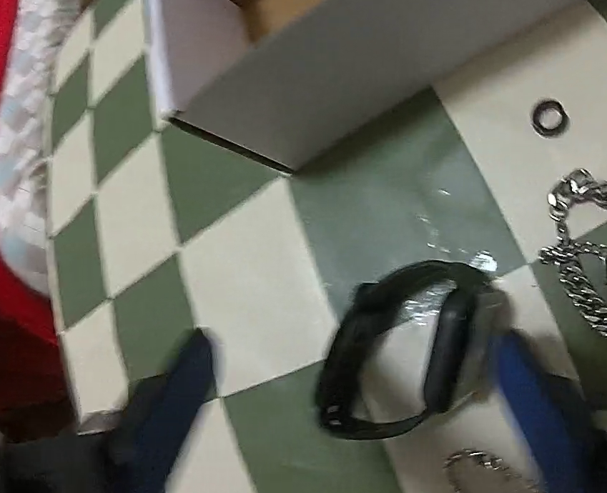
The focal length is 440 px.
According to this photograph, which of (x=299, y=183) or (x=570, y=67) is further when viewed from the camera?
(x=299, y=183)

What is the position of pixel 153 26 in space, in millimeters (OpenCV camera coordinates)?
(-62, -85, 151)

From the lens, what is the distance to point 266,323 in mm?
193

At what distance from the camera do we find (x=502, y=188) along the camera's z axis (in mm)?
142

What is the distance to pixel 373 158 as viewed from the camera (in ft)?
0.565

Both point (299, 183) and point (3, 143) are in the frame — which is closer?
point (299, 183)

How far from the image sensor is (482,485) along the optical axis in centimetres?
13.3

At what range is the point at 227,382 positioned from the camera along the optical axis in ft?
0.661

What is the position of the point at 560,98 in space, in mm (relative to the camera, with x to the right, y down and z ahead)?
(92, -53, 132)

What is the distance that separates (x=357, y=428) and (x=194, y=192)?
14.5 cm

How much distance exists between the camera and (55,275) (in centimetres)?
31.5

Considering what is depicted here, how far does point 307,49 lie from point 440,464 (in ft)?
0.494

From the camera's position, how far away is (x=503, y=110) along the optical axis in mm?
144

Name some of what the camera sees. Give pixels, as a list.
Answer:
- black band watch (408, 359)

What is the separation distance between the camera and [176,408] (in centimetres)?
9.0

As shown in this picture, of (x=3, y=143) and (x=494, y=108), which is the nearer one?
(x=494, y=108)

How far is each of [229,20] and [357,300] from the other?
15.9 centimetres
